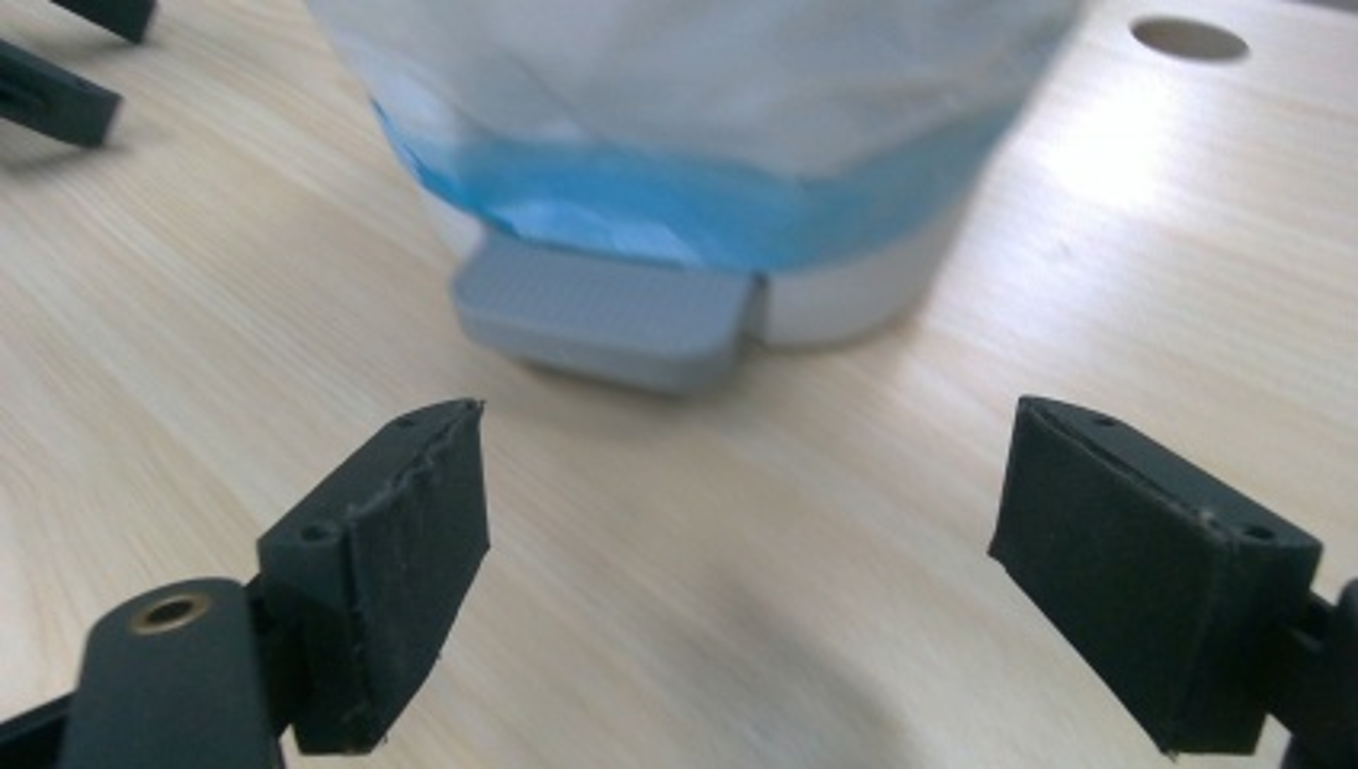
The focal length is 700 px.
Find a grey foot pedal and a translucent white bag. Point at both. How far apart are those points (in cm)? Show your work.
Grey foot pedal: at (635, 325), depth ≈ 15.2 cm
Translucent white bag: at (738, 136), depth ≈ 14.0 cm
Gap across the image ≈ 4.3 cm
Depth gap = 15.2 - 14.0 = 1.2 cm
Straight-line distance = √(gap across the image² + depth gap²) = √(4.3² + 1.2²) = 4.5 cm
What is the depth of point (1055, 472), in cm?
8.1
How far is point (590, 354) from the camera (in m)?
0.153
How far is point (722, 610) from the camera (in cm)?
14.5
